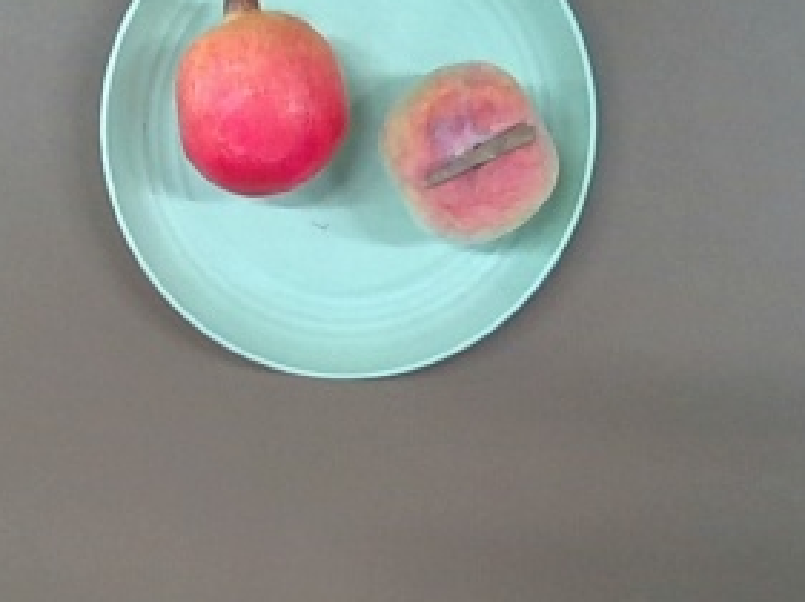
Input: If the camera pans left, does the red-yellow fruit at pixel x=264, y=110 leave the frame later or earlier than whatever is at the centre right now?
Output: later
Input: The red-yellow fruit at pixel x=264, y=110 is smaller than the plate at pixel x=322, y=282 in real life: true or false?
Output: true
